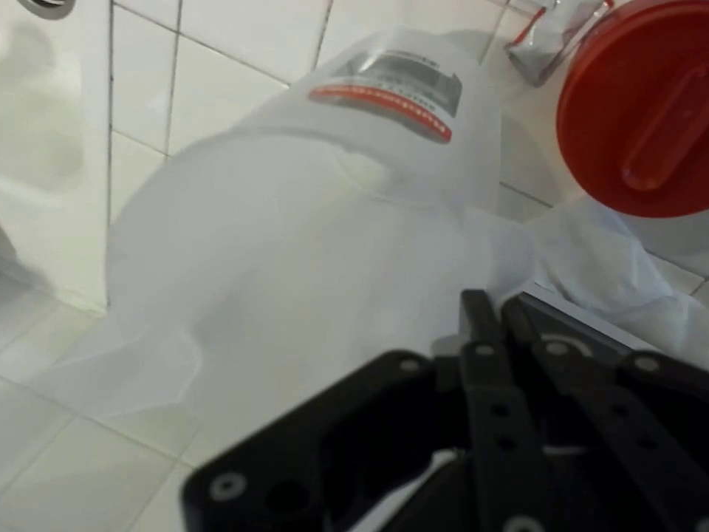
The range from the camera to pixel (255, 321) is 0.217 m.
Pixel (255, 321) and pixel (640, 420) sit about 0.154 m from each other.
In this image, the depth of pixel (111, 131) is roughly 0.508 m.
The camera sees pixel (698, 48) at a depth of 0.260 m.
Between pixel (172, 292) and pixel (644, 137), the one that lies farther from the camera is pixel (644, 137).
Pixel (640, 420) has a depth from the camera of 0.091 m.
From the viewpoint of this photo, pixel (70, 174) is 0.626 m away.
